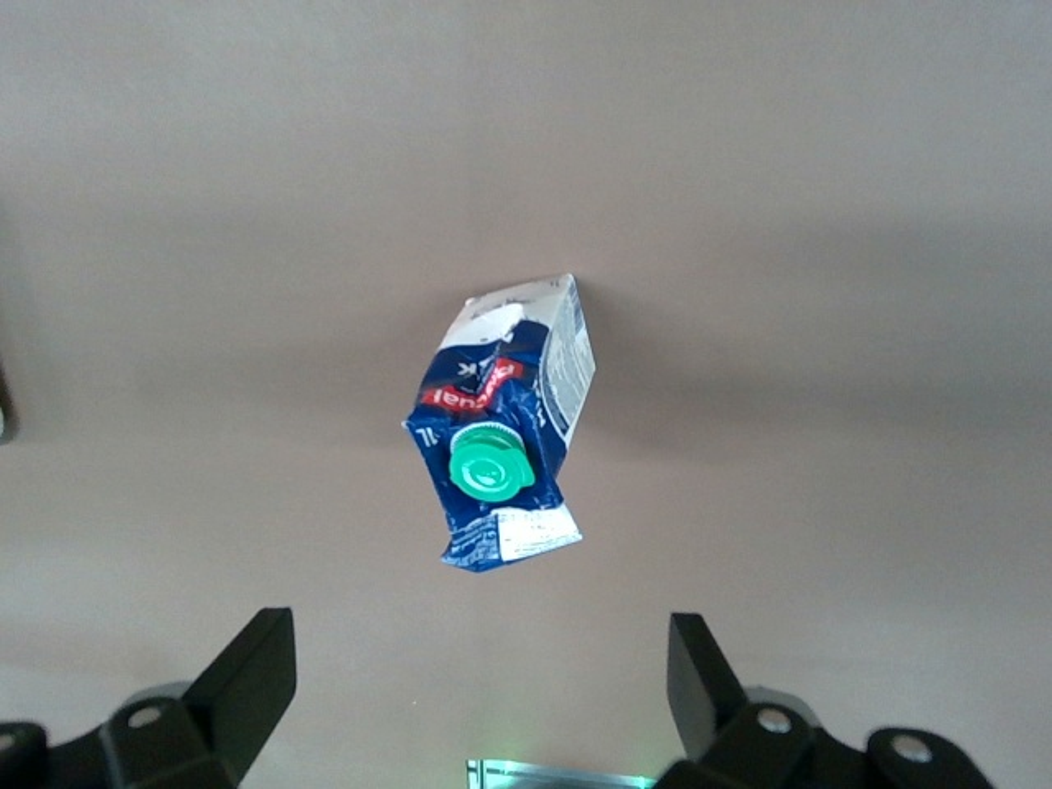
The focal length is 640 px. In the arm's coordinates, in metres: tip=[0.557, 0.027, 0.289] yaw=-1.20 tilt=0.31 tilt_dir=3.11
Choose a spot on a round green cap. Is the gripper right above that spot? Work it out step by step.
Round green cap: pixel (490, 469)
Going straight down, the gripper lands at: (532, 444)
Gap right in the image ~ -0.016 m
Gap up in the image ~ -0.008 m
Image right, in the arm's axes = (cos(yaw), sin(yaw)) = (cos(-1.20), sin(-1.20)) = (0.362, -0.932)
Image up, in the arm's axes = (-sin(yaw), cos(yaw)) = (0.932, 0.362)
Move = gap right * image right + gap up * image up = -0.016 * (0.362, -0.932) + (-0.008) * (0.932, 0.362) = (-0.013, 0.012) m
Goal = tip + move = (0.557, 0.027) + (-0.013, 0.012) = (0.544, 0.039) m
Distance to move = sqrt((-0.013)**2 + 0.012**2) = 0.018 m
Lined up (within 0.02 m)? 0.018 < 0.02, so yes
